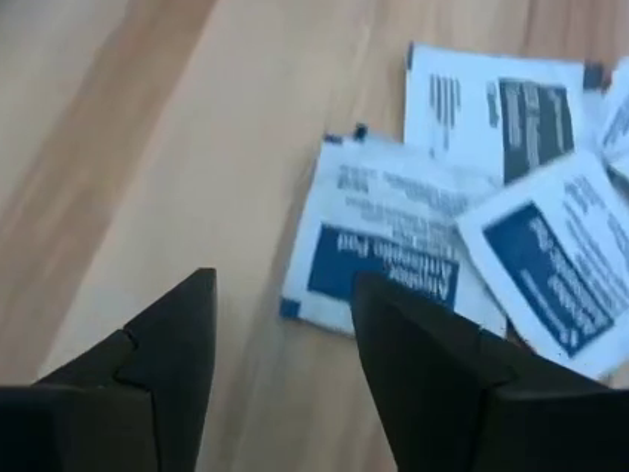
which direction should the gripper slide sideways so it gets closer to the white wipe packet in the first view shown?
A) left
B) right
B
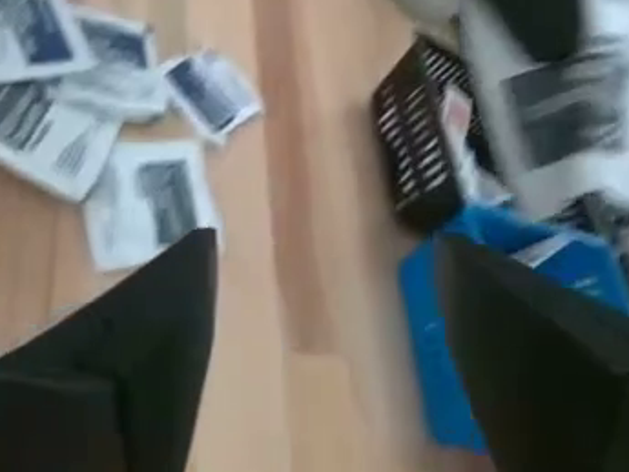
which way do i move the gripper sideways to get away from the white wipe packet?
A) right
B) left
A
